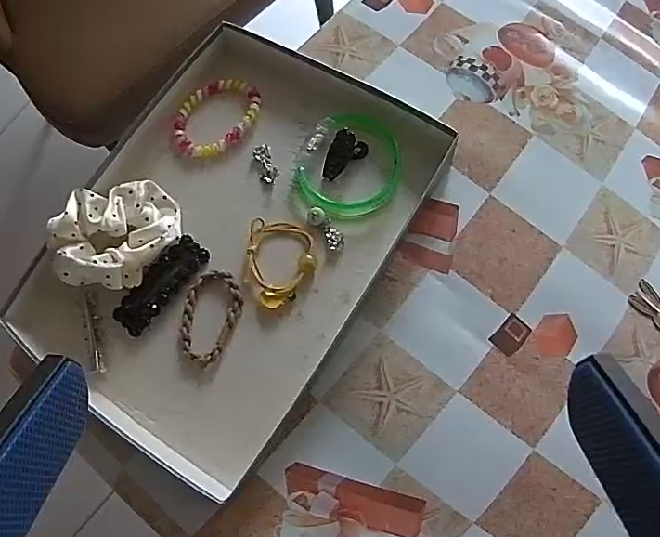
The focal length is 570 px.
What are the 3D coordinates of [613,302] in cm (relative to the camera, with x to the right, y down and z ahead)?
(20.0, 2.9, 37.1)

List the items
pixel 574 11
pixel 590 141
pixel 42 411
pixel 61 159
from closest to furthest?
pixel 42 411 → pixel 590 141 → pixel 574 11 → pixel 61 159

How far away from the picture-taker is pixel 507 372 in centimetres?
36.5

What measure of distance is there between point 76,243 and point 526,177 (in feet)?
1.069

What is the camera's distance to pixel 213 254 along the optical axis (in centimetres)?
39.5

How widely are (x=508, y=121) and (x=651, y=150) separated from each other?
12.4 cm

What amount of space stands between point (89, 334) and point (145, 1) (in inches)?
17.77

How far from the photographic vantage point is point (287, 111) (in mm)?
424

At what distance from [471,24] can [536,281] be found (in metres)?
0.225

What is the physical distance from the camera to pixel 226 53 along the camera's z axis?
1.416 feet

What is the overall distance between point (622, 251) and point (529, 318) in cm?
9.0

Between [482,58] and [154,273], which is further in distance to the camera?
[482,58]

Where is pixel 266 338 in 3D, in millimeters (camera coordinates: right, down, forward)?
(-42, 47, 378)

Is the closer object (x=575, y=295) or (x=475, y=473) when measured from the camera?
(x=475, y=473)

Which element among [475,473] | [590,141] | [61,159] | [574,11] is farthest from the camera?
[61,159]

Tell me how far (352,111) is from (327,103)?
0.070 ft

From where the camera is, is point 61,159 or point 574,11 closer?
point 574,11

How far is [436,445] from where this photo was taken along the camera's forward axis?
356 millimetres

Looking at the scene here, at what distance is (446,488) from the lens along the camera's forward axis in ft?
1.139

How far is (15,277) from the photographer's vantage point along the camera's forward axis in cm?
101.4

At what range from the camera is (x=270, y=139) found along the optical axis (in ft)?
1.369

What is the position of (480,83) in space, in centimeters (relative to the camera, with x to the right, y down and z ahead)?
(12.1, -14.5, 42.6)

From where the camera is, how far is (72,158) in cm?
107.3
